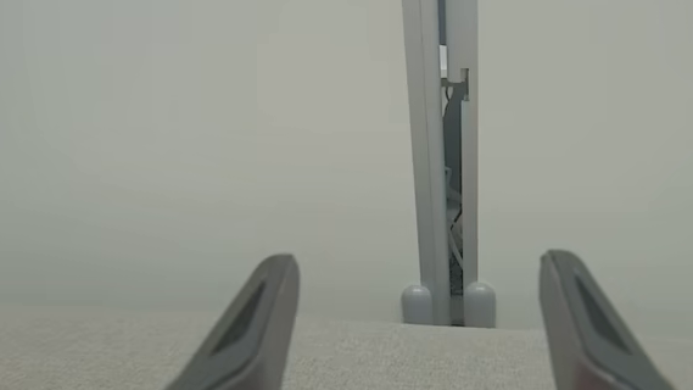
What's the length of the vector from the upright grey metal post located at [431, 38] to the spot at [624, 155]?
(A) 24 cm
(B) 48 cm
A
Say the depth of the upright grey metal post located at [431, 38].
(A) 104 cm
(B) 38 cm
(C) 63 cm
C
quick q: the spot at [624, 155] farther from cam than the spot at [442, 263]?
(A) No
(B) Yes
A
